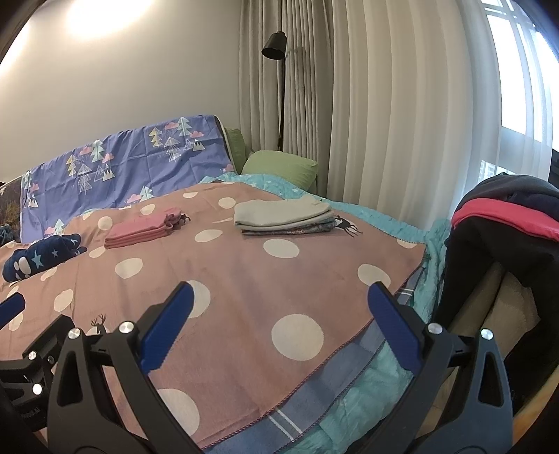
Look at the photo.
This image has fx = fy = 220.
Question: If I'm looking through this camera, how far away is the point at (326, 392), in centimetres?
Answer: 18.4 centimetres

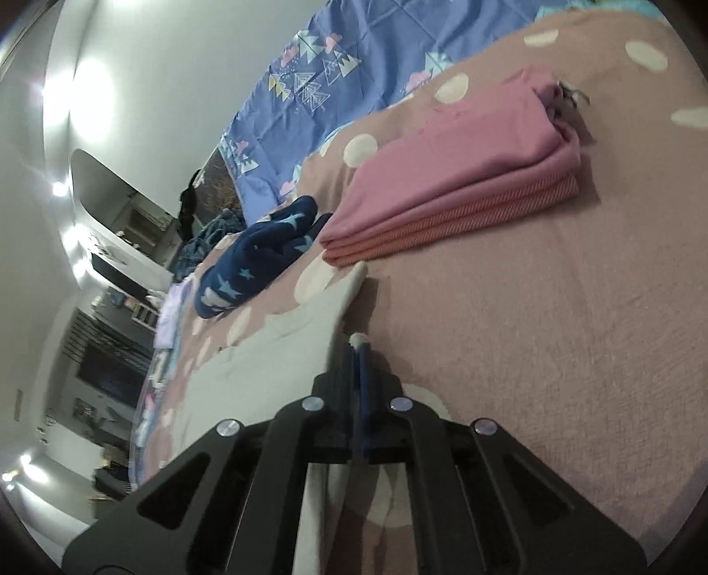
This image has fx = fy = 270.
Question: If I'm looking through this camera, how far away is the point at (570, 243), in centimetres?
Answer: 9.2 centimetres

